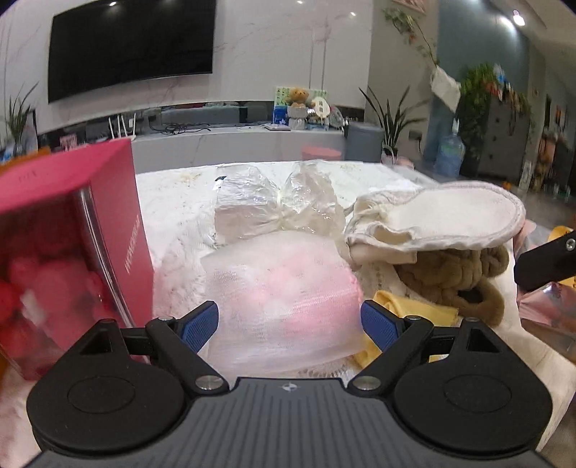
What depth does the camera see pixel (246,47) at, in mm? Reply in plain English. From the lens, pixel (246,47) is about 1395 millimeters away.
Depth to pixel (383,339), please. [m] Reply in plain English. Looking through the camera, pixel (383,339) is about 0.106 meters away.
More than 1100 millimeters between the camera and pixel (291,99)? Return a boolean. true
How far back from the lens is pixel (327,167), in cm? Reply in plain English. From where the picture was taken, pixel (327,167) is about 51.6 centimeters away.
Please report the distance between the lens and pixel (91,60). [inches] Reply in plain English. From the lens, pixel (91,60) is about 40.6 inches away.
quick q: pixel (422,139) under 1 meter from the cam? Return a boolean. false
